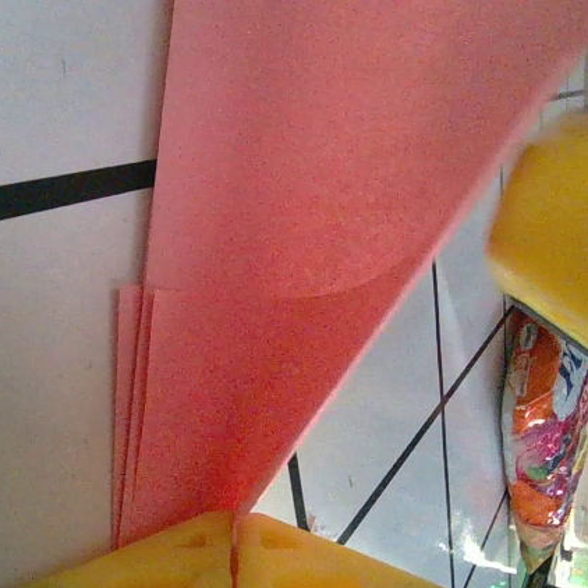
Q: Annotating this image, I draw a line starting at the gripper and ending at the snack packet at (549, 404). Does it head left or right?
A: Right.
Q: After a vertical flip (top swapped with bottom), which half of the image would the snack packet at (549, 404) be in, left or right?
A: Right.
